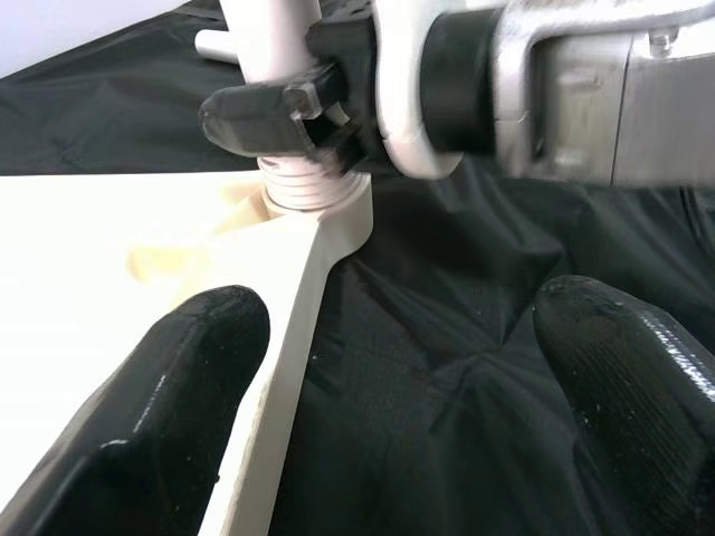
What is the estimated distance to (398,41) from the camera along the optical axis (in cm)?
13.6

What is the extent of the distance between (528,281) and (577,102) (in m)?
0.107

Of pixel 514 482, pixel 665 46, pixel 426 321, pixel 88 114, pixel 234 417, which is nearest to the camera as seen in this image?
pixel 234 417

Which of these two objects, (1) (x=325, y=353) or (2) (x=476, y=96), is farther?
(1) (x=325, y=353)

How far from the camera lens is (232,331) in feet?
0.271

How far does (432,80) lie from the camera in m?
0.137

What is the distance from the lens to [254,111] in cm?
15.8

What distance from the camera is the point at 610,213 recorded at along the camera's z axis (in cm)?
24.3

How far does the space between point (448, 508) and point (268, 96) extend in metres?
0.152

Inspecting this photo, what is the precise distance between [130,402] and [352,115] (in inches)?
4.97

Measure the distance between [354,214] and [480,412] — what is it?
109 millimetres

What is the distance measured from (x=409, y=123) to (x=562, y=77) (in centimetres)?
4.5

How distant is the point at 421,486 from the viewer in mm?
158

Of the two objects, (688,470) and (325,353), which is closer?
(688,470)

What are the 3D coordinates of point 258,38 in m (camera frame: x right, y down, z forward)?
(-0.038, -0.084, 0.167)

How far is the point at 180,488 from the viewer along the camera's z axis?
2.55 inches

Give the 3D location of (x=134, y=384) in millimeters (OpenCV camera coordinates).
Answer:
(-31, 16, 62)

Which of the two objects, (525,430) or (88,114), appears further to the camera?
(88,114)

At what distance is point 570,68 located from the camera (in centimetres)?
12.3

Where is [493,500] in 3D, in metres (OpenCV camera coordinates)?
(0.045, 0.079, 0.152)

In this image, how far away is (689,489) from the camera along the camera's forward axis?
5.8cm

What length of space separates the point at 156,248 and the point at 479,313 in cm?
15.7

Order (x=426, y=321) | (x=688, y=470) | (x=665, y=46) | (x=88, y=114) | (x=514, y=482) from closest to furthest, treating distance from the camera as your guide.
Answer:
(x=688, y=470)
(x=665, y=46)
(x=514, y=482)
(x=426, y=321)
(x=88, y=114)
